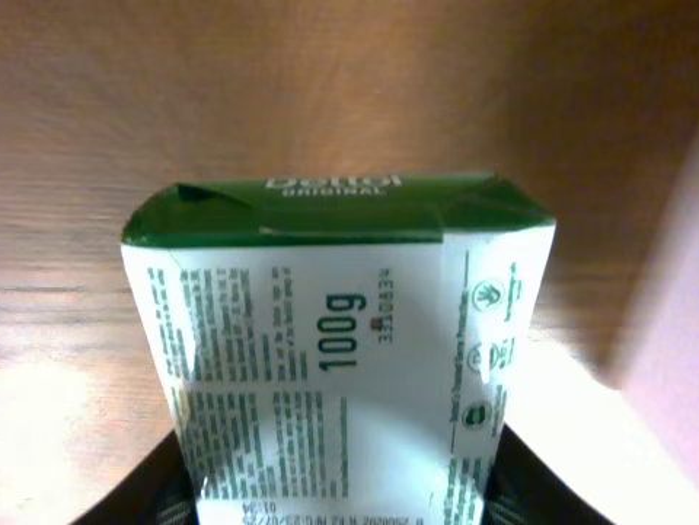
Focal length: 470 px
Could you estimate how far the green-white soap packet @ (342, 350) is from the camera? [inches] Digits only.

2.5

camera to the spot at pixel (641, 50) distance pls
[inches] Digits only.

5.0

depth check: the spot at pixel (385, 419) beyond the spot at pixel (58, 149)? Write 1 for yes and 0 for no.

0

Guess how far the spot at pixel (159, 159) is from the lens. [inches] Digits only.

5.3

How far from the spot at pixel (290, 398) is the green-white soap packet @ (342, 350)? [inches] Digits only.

0.4

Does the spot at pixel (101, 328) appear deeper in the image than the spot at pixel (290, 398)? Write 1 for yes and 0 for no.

1

